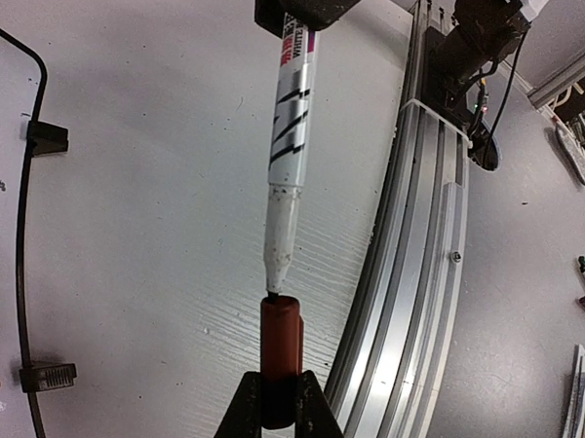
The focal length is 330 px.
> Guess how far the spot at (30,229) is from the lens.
~17.5 cm
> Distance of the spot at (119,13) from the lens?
~25.9 cm
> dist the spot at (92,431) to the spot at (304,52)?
~22.8 cm
